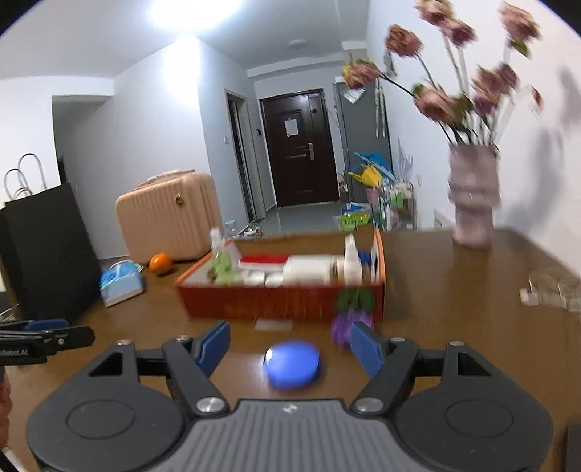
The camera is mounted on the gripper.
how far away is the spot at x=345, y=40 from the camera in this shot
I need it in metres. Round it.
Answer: around 2.67 metres
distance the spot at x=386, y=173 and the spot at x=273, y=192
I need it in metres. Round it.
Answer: around 3.00 metres
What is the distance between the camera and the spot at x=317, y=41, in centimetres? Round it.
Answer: around 296 centimetres
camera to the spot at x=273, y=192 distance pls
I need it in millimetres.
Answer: around 4945 millimetres
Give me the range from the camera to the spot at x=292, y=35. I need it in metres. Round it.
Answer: around 2.68 metres
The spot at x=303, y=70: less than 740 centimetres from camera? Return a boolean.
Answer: true
